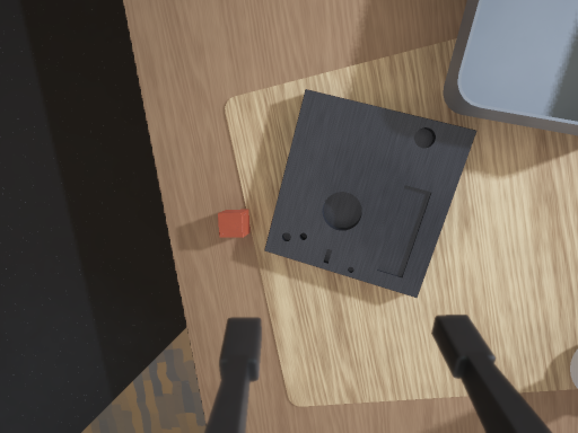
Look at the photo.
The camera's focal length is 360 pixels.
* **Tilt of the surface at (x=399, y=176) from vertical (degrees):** 90
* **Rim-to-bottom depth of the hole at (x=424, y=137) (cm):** 1.5
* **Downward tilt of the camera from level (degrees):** 76
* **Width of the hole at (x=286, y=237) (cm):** 1.1
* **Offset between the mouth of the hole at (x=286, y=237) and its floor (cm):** 0.8
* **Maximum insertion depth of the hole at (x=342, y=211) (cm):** 1.7
